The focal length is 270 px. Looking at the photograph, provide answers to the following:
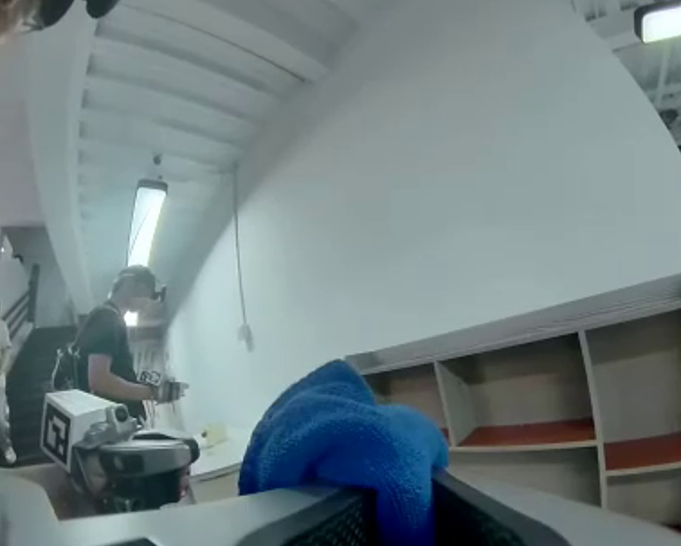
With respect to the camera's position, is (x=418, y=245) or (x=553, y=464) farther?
(x=418, y=245)

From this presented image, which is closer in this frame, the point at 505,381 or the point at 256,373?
the point at 505,381

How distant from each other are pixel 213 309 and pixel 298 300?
1283 mm

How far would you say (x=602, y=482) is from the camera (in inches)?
9.21

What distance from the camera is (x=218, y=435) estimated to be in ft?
4.226

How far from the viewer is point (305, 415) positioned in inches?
3.81

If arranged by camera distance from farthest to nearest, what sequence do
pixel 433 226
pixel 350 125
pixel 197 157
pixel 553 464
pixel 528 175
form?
pixel 197 157, pixel 350 125, pixel 433 226, pixel 528 175, pixel 553 464

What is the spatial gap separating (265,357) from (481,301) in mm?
1211

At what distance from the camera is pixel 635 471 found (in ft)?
0.647

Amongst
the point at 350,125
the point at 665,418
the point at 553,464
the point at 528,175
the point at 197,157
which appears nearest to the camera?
the point at 665,418

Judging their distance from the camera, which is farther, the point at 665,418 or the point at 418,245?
the point at 418,245

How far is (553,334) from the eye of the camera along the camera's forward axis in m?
0.365

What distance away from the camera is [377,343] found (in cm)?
85.6

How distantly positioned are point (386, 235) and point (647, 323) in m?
0.743

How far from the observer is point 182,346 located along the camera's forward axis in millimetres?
3164

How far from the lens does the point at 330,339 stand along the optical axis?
3.418 feet

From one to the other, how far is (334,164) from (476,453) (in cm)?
114.9

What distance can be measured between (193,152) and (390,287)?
1869 mm

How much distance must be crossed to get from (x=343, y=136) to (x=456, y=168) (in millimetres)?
588

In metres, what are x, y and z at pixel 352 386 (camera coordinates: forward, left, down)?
(0.108, -0.003, 0.047)

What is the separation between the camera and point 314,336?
112.9 centimetres

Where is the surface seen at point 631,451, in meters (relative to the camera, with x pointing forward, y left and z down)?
(0.242, -0.529, 0.309)

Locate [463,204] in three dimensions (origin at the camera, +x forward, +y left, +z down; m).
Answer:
(0.682, -0.316, -0.194)
